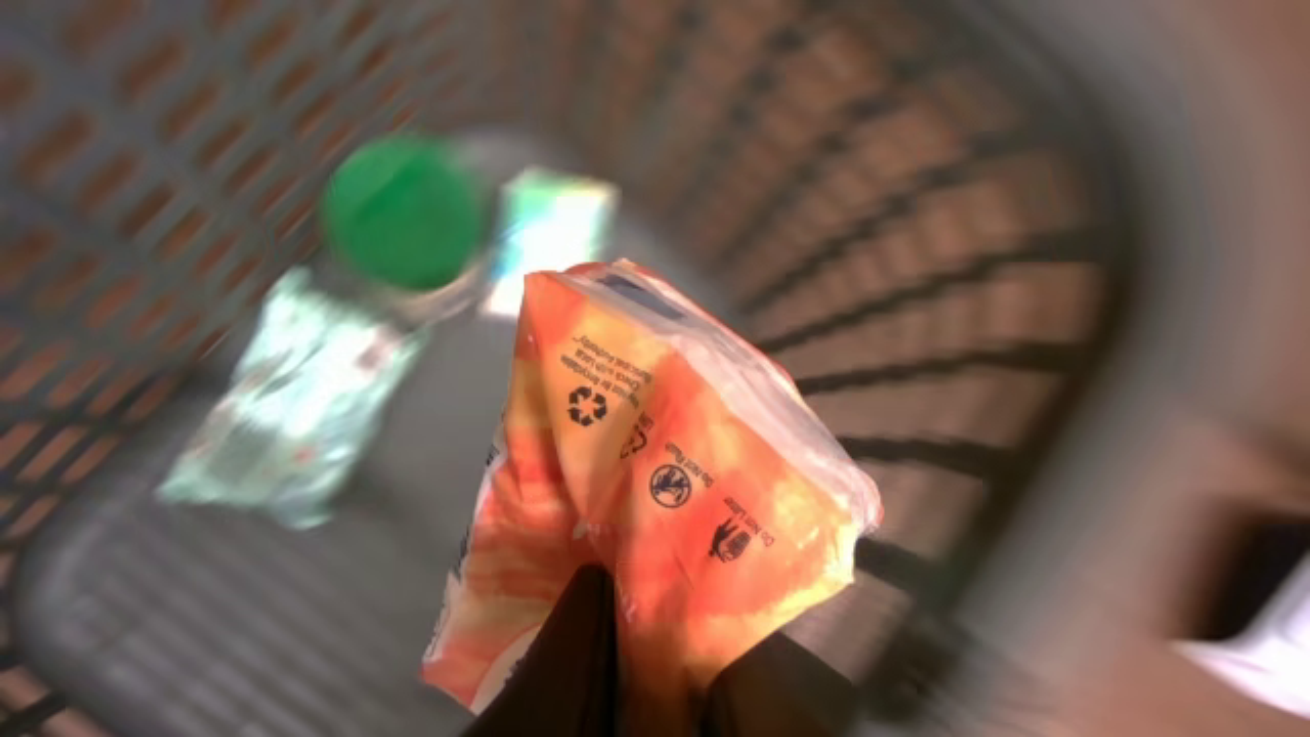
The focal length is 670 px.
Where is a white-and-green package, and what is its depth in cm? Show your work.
Position in the image: (275, 449)
Edges: (242, 506), (353, 306)
Size in the image = sqrt((353 - 242)^2 + (506 - 306)^2) = 229 px
Real size ≈ 10.9 cm
Distance = focal length * real size / size in the image = 670 * 10.9 / 229 = 31.9 cm
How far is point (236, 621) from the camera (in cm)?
33.0
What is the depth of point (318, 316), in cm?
33.4
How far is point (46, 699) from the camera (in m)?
0.294
